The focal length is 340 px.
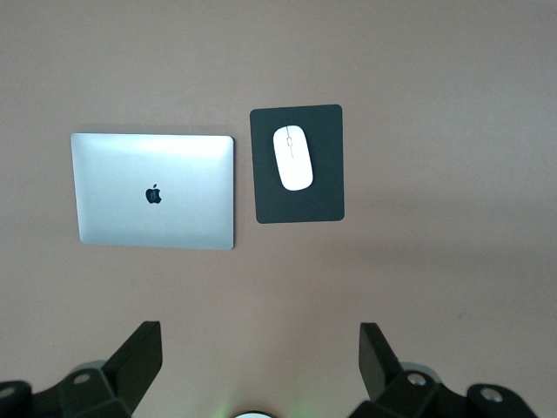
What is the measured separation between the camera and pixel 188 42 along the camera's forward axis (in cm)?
58.5

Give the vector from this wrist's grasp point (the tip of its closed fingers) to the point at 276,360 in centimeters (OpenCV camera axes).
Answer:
(0.0, 24.0, 52.5)

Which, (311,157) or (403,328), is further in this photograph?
(403,328)

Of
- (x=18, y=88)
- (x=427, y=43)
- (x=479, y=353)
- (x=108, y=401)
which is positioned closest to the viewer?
(x=108, y=401)

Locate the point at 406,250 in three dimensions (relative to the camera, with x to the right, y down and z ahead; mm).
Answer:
(235, 71, 634)

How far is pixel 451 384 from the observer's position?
680 mm

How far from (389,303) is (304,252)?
0.642 ft

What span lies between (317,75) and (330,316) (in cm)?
45.3

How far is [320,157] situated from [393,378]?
523 mm

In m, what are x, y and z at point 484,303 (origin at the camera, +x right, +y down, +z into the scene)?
(0.392, 0.175, 0.646)

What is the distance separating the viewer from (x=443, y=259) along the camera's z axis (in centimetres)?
63.4

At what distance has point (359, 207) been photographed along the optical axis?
0.624 meters

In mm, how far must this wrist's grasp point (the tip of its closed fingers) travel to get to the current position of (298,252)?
483

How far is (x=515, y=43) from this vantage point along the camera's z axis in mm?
561

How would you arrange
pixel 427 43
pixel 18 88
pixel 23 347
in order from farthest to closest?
pixel 23 347 > pixel 18 88 > pixel 427 43

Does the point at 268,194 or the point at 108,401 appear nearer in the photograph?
the point at 108,401

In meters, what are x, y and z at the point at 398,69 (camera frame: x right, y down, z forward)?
(0.201, -0.247, 0.577)

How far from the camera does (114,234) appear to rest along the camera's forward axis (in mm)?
653

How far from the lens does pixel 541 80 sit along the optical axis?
1.869ft

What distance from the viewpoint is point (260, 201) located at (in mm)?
631

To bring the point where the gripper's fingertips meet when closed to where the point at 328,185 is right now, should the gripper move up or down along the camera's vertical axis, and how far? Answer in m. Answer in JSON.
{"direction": "up", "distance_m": 0.113}

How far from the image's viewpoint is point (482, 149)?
594 millimetres

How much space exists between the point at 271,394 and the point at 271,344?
0.115 metres

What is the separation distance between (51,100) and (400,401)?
0.739m

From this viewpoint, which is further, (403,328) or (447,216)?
(403,328)

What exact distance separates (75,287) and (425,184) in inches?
28.11

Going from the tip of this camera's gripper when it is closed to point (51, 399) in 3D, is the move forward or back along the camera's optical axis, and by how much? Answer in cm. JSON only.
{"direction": "back", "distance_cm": 6.3}
